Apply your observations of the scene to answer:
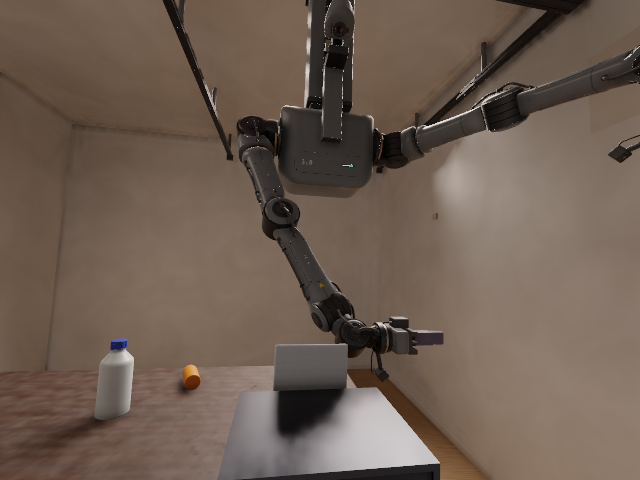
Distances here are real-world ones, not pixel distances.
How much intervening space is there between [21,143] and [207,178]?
1534mm

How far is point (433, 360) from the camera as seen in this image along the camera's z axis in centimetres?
230.8

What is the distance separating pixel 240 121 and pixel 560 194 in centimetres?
144.6

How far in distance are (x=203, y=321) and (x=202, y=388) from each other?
2.299 meters

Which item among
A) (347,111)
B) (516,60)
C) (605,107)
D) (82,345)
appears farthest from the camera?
(82,345)

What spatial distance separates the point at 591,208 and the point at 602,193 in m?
0.069

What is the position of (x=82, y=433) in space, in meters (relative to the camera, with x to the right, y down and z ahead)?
(-0.644, 0.524, 0.780)

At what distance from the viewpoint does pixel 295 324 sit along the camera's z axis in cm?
334.6

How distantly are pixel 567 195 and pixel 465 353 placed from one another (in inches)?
45.71

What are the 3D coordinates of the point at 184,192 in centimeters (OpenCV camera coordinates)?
(-153.6, -53.8, 326.4)

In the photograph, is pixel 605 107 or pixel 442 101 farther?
pixel 442 101

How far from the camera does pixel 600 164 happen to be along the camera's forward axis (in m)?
1.180

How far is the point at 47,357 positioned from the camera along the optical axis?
2924 millimetres

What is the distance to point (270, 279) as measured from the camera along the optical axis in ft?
10.962

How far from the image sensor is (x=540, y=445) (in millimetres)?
1380

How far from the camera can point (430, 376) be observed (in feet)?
7.675

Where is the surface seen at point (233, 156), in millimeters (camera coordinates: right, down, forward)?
(-1017, -982, 3385)

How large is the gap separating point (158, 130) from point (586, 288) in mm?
3823

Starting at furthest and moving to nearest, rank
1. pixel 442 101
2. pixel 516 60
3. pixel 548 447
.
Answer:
pixel 442 101, pixel 516 60, pixel 548 447

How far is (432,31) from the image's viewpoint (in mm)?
1748

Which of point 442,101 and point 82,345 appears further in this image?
point 82,345

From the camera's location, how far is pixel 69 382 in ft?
3.586

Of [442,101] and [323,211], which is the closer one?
[442,101]
